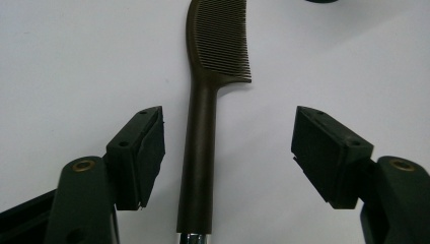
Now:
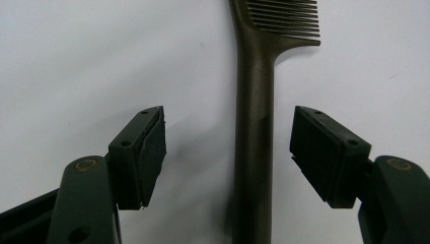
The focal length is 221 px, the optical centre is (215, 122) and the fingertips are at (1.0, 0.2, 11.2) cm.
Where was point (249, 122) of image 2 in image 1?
[196, 133]
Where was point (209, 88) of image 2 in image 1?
[169, 111]
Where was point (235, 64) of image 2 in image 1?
[191, 95]
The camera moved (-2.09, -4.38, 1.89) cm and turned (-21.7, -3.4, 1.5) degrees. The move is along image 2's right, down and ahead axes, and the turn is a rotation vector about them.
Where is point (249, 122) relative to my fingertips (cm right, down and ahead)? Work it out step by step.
Same point in image 1: (196, 133)
Lens distortion: small
With the camera's turn undone = (196, 133) rotated by (21.7, 3.4, -1.5) degrees = (208, 47)
Parallax in y = 47 - 122 = -75 px
Pixels from centre = 47 - 122 = -75 px
Depth = (focal length * move down - pixels from centre * move ahead) / parallax = (221 * (-4.38) - (-75) * 1.89) / (-75) = (-967.98 - (-141.75)) / (-75) = -826.23 / (-75) = 11.0 cm
Right of the camera = (x - centre x) * depth / focal length = (249 - 215) * 11.0 / 221 = 1.7 cm
Down from the camera = (y - centre y) * depth / focal length = (122 - 122) * 11.0 / 221 = 0.0 cm
Offset = (right, down, depth) - fingertips = (1.7, 0.0, 11.0) - (1.0, 0.2, 11.2) = (0.7, -0.2, -0.2) cm
If I closed now, would that point be between the fingertips? yes
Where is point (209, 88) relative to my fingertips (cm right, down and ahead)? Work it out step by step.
Same point in image 1: (169, 111)
Lens distortion: small
With the camera's turn undone = (169, 111) rotated by (21.7, 3.4, -1.5) degrees = (177, 23)
Parallax in y = 23 - 88 = -65 px
Pixels from centre = 23 - 122 = -99 px
Depth = (focal length * move down - pixels from centre * move ahead) / parallax = (221 * (-4.38) - (-99) * 1.89) / (-65) = (-967.98 - (-187.11)) / (-65) = -780.87 / (-65) = 12.0 cm
Right of the camera = (x - centre x) * depth / focal length = (209 - 215) * 12.0 / 221 = -0.3 cm
Down from the camera = (y - centre y) * depth / focal length = (88 - 122) * 12.0 / 221 = -1.8 cm
Offset = (right, down, depth) - fingertips = (-0.3, -1.8, 12.0) - (1.0, 0.2, 11.2) = (-1.3, -2.0, 0.8) cm
If I closed now, would that point be between the fingertips? maybe
